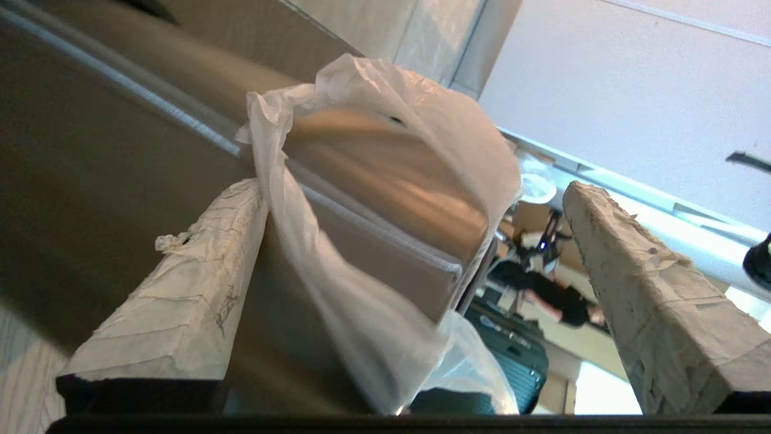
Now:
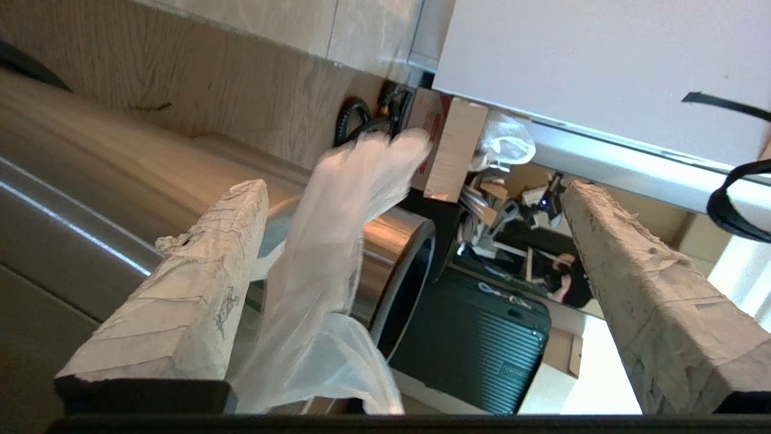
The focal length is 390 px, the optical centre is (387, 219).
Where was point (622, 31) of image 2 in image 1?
[661, 90]
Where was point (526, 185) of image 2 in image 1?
[524, 228]
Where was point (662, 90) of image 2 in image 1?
[693, 150]
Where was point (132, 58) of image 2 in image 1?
[247, 40]
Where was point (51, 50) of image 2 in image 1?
[190, 20]
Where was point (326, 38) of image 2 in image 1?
[393, 53]
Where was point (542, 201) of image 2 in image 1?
[540, 245]
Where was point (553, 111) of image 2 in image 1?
[586, 155]
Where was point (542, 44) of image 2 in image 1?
[583, 91]
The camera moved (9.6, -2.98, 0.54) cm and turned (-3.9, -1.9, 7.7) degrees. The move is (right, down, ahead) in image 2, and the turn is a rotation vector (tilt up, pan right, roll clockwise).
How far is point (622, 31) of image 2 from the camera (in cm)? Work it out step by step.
Match in image 1: (661, 90)
Lens distortion: small
With the camera's turn undone = (661, 90) rotated by (3.9, 1.9, -7.7) degrees = (666, 18)
Shift in x = 666 - 622 = 44 px
Pixels from centre = 666 - 387 = 279 px
Depth = (focal length * move right - pixels from centre * move ahead) / shift = (390 * 9.6 - 279 * 0.54) / 44 = (3744 - 150.66) / 44 = 3593.34 / 44 = 81.7 cm
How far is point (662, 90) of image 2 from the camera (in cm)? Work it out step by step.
Match in image 1: (693, 150)
Lens distortion: small
With the camera's turn undone = (693, 150) rotated by (3.9, 1.9, -7.7) degrees = (706, 77)
Shift in x = 706 - 662 = 44 px
Pixels from centre = 706 - 387 = 319 px
Depth = (focal length * move right - pixels from centre * move ahead) / shift = (390 * 9.6 - 319 * 0.54) / 44 = (3744 - 172.26) / 44 = 3571.74 / 44 = 81.2 cm
